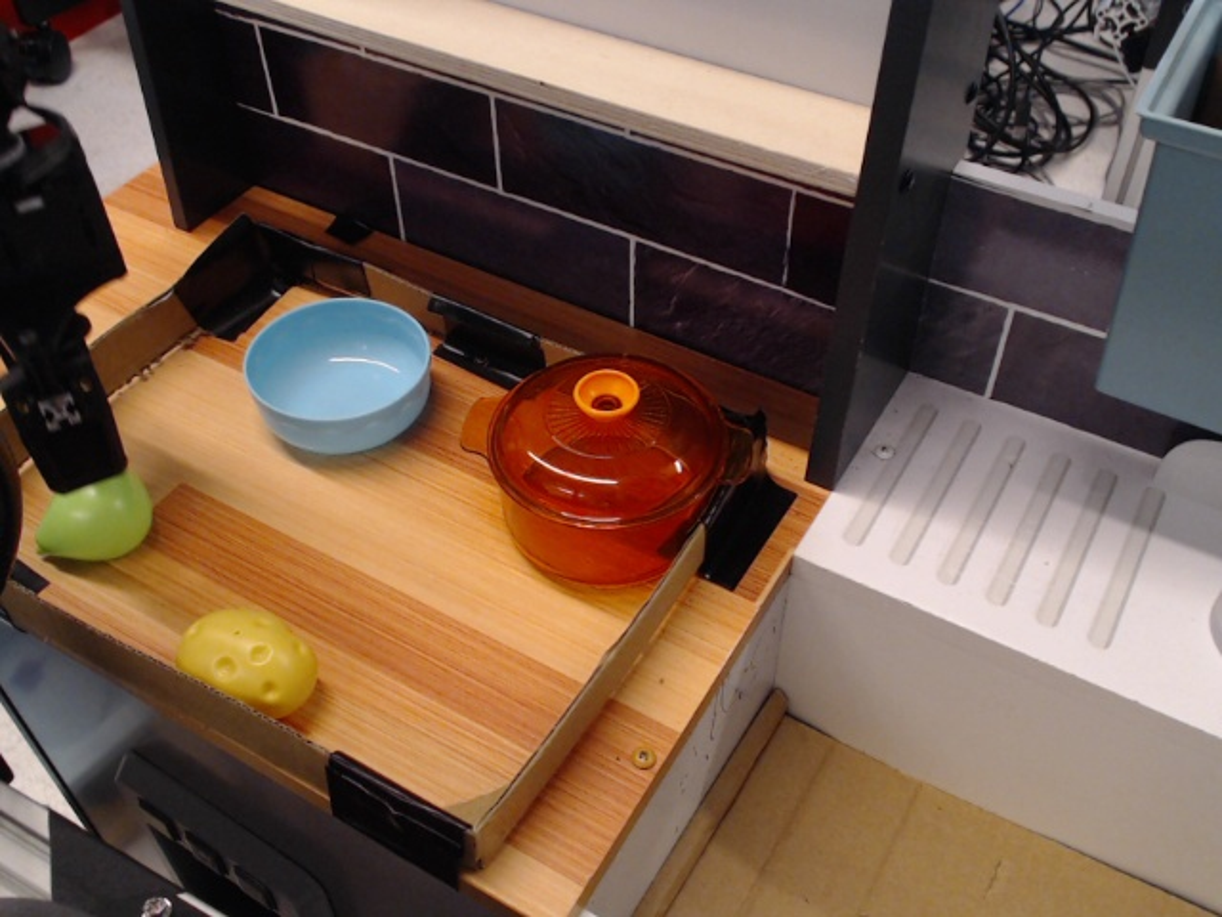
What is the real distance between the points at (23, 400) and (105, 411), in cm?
2.5
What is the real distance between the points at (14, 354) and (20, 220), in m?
0.046
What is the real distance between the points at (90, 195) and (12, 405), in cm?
7.1
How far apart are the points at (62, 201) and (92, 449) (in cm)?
8.4
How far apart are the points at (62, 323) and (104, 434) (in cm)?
4.6
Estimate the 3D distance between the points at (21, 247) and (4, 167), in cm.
2.7
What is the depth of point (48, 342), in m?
0.354
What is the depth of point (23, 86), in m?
0.370
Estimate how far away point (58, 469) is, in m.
0.393
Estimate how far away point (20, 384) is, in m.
0.363
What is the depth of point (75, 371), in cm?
37.0
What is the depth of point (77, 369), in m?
0.370
